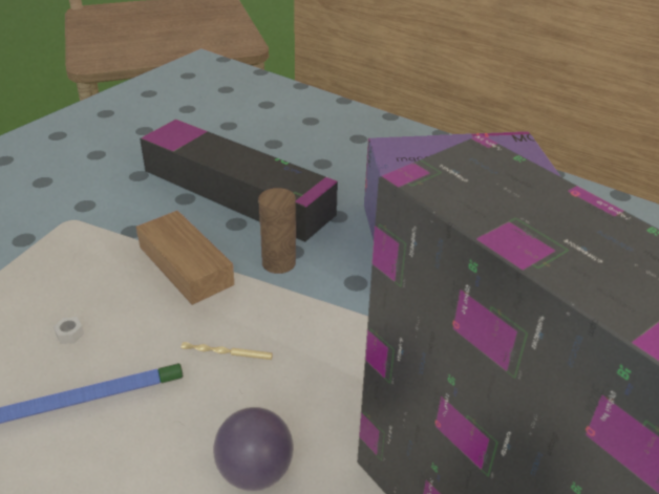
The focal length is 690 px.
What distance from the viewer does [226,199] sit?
57.5 centimetres

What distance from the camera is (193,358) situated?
0.45 metres

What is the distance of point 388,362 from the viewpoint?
31.9cm

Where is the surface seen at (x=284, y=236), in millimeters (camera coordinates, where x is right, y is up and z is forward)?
(-32, 8, 496)

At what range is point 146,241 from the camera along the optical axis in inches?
20.23

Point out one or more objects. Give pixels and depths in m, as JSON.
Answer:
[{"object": "ball", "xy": [253, 449], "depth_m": 0.349}, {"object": "pencil", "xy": [60, 400], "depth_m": 0.407}, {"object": "box", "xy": [236, 174], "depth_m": 0.557}, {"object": "block", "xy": [186, 257], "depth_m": 0.492}]

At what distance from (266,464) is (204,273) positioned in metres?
0.17

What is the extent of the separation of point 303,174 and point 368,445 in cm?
25.5

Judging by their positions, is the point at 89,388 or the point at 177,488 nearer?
the point at 177,488

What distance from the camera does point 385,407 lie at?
33.7 cm

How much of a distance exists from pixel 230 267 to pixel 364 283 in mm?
99

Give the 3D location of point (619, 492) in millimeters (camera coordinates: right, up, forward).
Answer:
(95, -80, 230)

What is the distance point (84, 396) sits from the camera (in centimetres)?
41.1

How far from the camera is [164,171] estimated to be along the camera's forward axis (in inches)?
23.82

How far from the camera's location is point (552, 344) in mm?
228

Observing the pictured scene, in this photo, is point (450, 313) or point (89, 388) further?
point (89, 388)

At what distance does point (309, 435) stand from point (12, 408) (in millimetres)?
174

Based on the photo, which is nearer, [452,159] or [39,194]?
[452,159]
